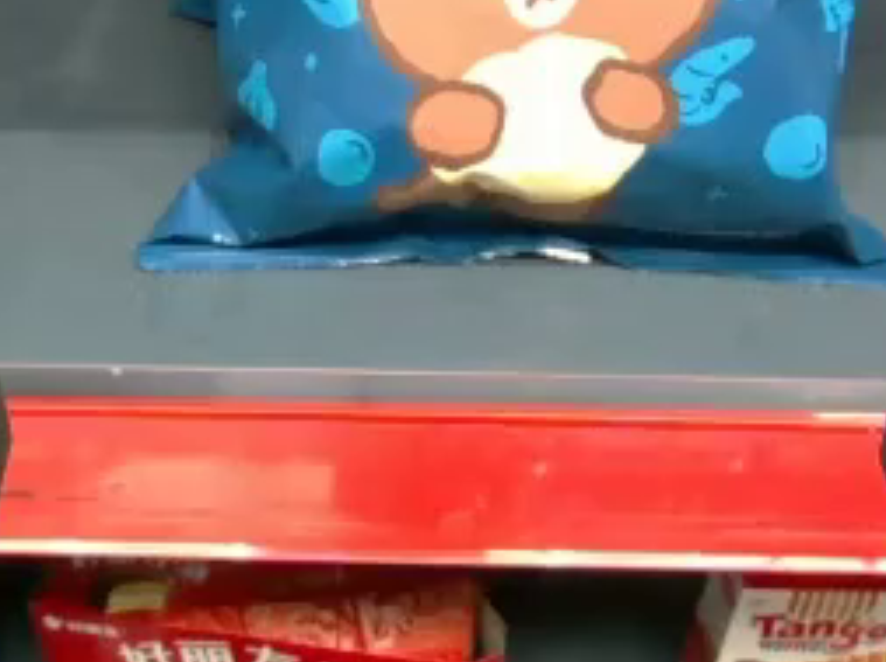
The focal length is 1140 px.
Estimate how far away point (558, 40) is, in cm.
27.8
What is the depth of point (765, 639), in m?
0.644
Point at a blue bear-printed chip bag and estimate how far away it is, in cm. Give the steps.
Position in the image: (537, 1)
Edges: (218, 52), (845, 52)
Span in pixels = 845 - 218 = 627 px
True span ~ 16.0 cm
Depth = focal length * true span / span in pixels = 1140 * 16.0 / 627 = 29.1 cm
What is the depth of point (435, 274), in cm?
31.2
